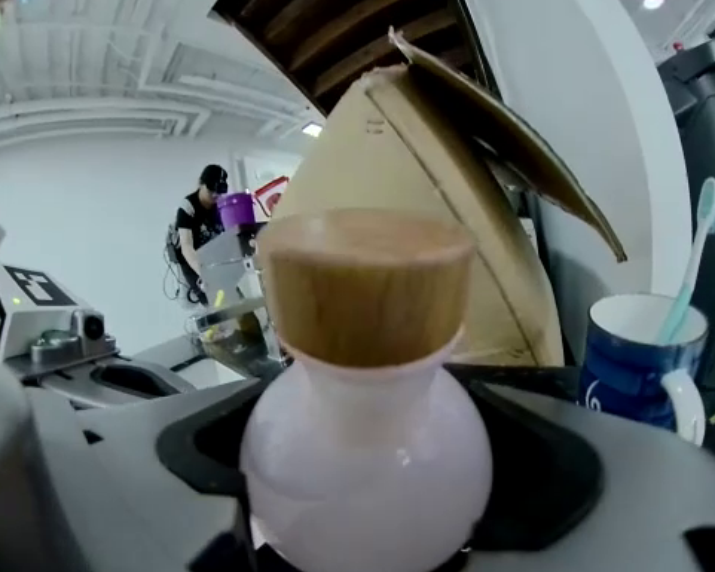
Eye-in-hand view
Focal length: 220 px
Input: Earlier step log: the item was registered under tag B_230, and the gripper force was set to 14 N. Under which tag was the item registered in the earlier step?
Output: The item was registered under tag B_230.
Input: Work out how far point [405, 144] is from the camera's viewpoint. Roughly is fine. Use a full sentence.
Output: The camera is separated from point [405, 144] by 0.16 metres.
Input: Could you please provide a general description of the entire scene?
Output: A rounded, pale container with a wooden top stands in the foreground, close to the camera and between dark gripper parts. A blue and white mug holding a toothbrush is to the right, and a large piece of cardboard rises behind the container. In the background on the left, a person in dark clothing stands near some equipment and a purple container in a white room.
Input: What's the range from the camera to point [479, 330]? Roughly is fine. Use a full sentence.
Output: From where the picture was taken, point [479, 330] is about 0.21 metres away.
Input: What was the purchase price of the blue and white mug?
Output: The price of the mug cannot be determined from the photo.
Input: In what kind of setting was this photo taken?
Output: The photo was taken indoors, in a room with white walls and exposed pipes along a white ceiling.
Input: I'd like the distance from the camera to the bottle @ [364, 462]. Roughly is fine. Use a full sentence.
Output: The picture puts the bottle @ [364, 462] at a depth of 0.06 metres.
